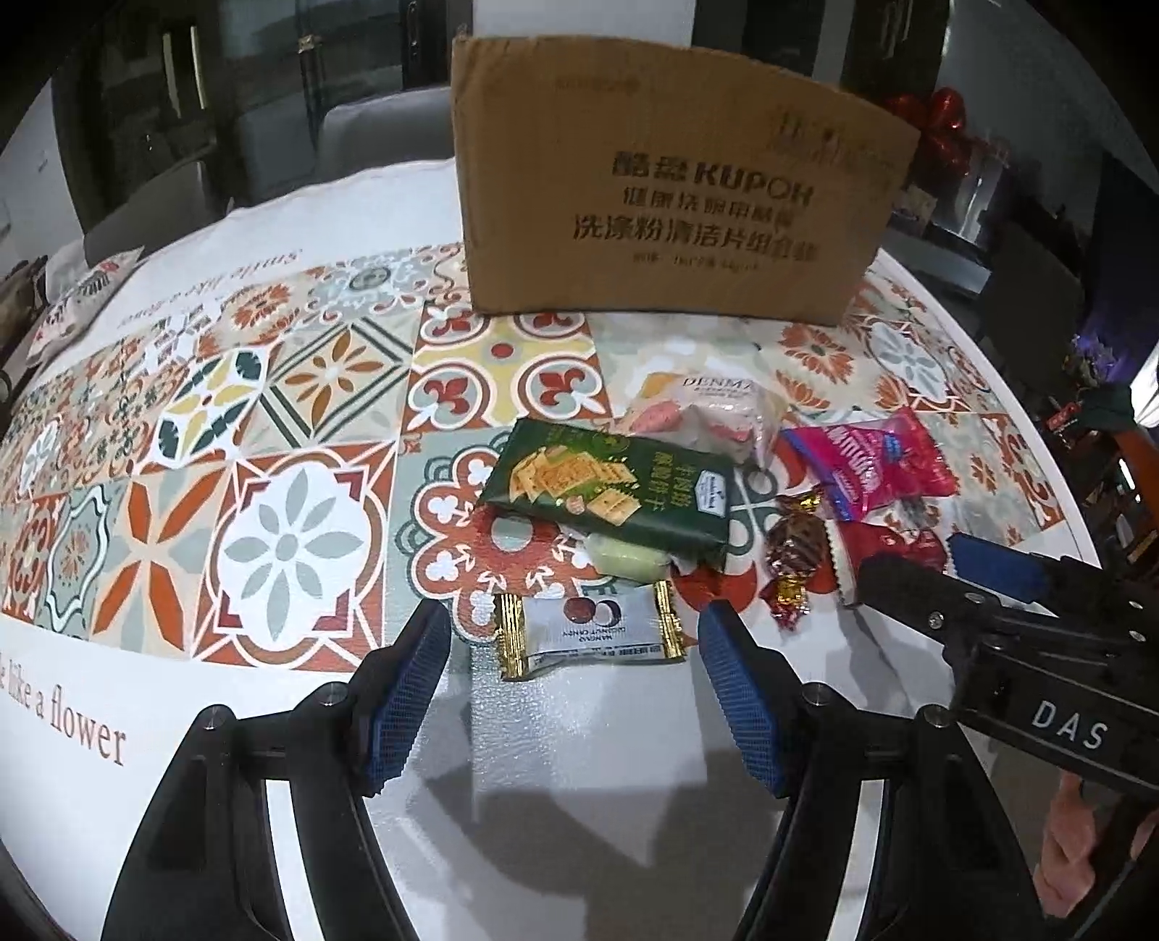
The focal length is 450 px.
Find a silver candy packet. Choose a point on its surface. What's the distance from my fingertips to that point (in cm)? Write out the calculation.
Where the fingertips would meet: pixel (573, 608), depth: about 13.1 cm
Silver candy packet: pixel (591, 634), depth: about 12.7 cm
Forward = object depth - fingertip depth = 12.7 - 13.1 = -0.4 cm
Right of the fingertips: about 0.5 cm
Down from the fingertips: about 0.7 cm
Distance = sqrt(forward^2 + right^2 + down^2) = sqrt((-0.4)^2 + 0.5^2 + 0.7^2) = 0.9 cm
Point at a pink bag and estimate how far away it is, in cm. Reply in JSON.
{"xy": [877, 464], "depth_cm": 15.2}
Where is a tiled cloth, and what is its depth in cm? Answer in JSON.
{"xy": [290, 435], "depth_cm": 17.7}
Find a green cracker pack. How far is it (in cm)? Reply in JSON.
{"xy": [616, 493], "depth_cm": 14.4}
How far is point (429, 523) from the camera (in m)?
0.156
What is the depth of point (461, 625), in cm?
13.7
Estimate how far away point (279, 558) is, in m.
0.144
